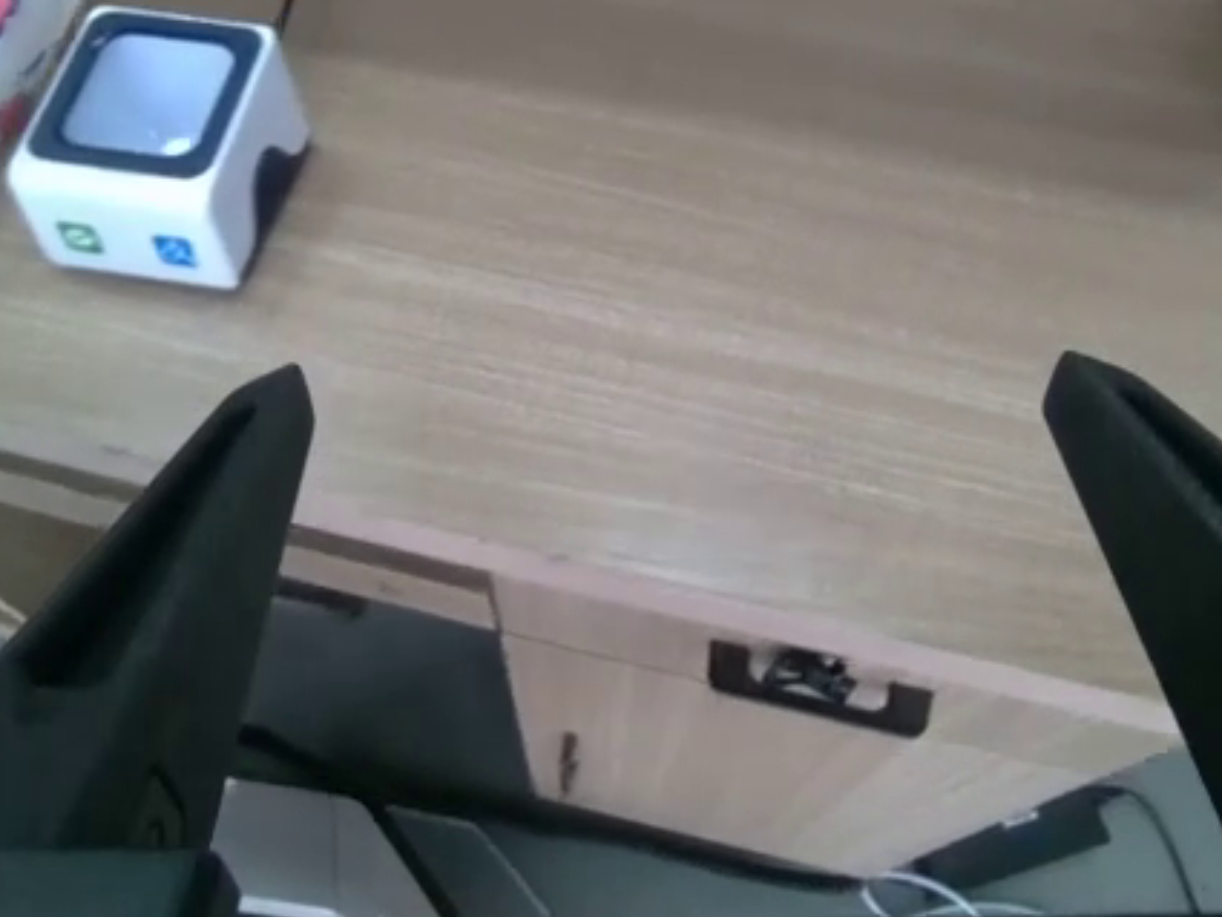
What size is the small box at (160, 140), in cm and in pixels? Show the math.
Physical span ≈ 12.4 cm
Edge pixels: (141, 275), (178, 16)
Span in the image = √((178 - 141)² + (275 - 16)²) = 262 px
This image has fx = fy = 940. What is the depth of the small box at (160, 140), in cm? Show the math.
Distance from the camera = focal length × physical span / span in the image = 940 × 12.4 / 262 = 44.5 cm
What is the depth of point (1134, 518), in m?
0.102
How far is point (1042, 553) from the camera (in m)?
0.395
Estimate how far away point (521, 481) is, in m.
0.399
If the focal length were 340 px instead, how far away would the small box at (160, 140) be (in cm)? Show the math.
Distance from the camera = focal length × physical span / span in the image = 340 × 12.4 / 262 = 16.1 cm
